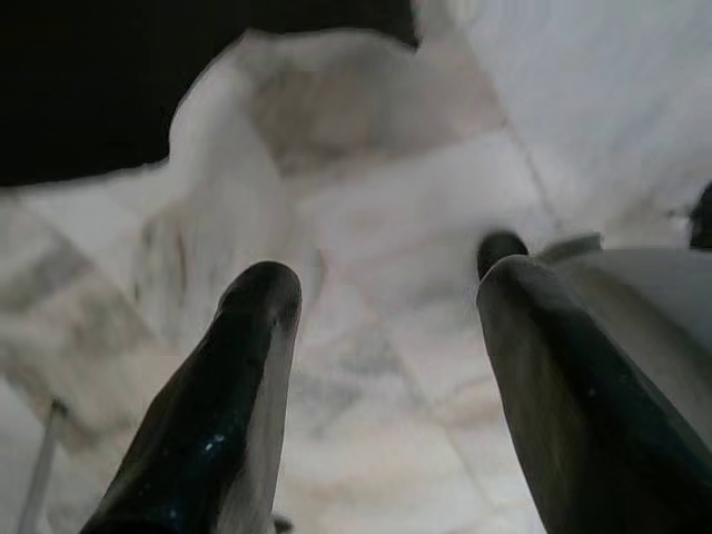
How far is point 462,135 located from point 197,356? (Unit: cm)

approx 56.6 cm

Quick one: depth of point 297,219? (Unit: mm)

Estimated at 635 mm.

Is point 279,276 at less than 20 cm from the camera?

yes

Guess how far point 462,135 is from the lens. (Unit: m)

0.578 m, roughly.

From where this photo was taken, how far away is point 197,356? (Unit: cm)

It's about 6.7 cm away.

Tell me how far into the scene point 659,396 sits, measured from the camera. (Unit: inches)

It's 2.5 in away.

